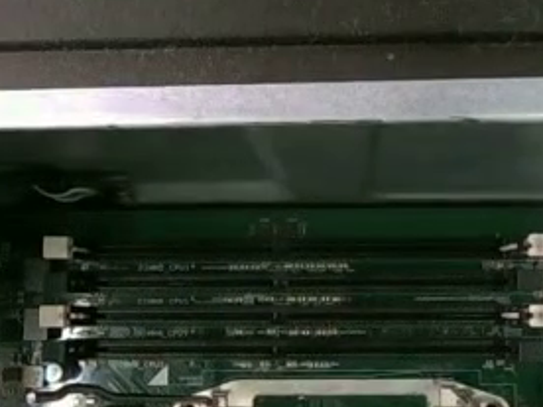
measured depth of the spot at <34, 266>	0.250 meters.
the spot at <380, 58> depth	0.096 meters.
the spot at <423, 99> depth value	0.095 meters.
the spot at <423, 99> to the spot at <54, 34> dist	0.046 meters.
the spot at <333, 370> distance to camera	0.236 meters.
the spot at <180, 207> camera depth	0.249 meters.
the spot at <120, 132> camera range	0.103 meters.
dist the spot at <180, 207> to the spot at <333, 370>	0.070 meters.
